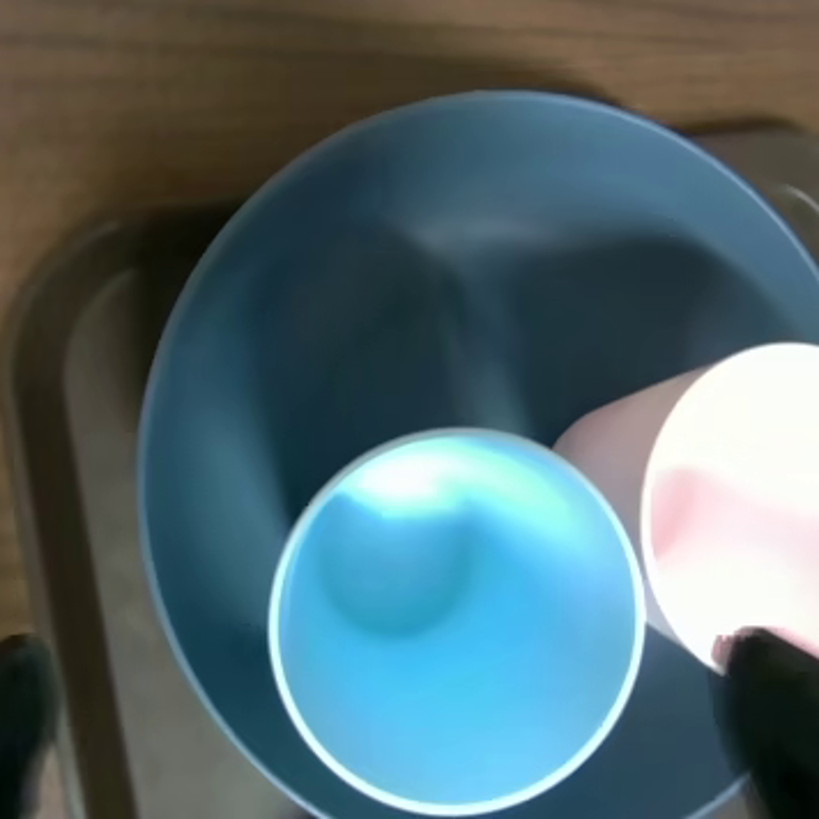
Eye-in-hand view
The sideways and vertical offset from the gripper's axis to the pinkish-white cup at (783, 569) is 10.2 centimetres right and 4.9 centimetres down.
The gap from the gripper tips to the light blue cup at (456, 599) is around 13.5 centimetres.
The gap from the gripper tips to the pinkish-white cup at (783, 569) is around 14.0 centimetres.
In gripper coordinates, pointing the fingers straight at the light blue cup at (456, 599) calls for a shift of 2.2 centimetres right and 8.0 centimetres down.
